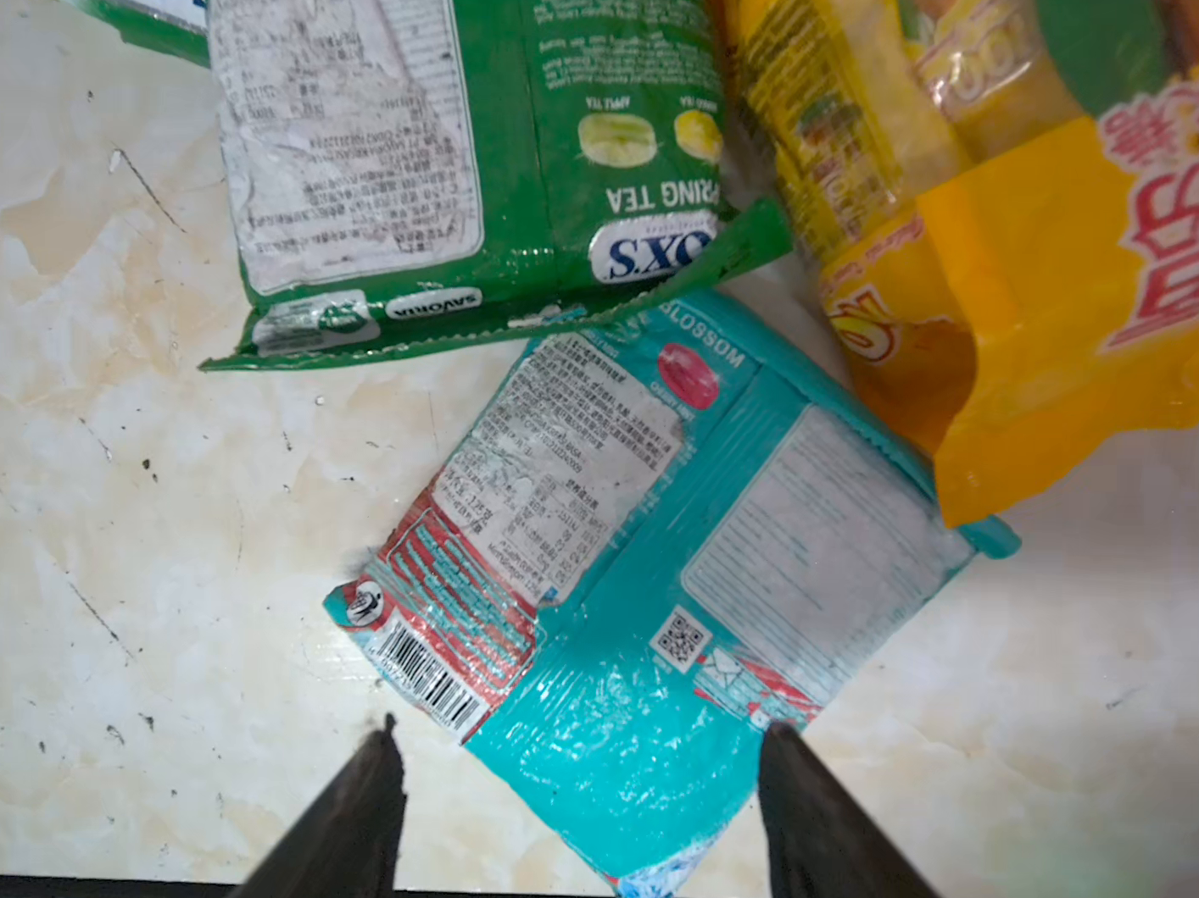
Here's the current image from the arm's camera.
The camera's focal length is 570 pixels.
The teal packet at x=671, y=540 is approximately 0.131 m in width.
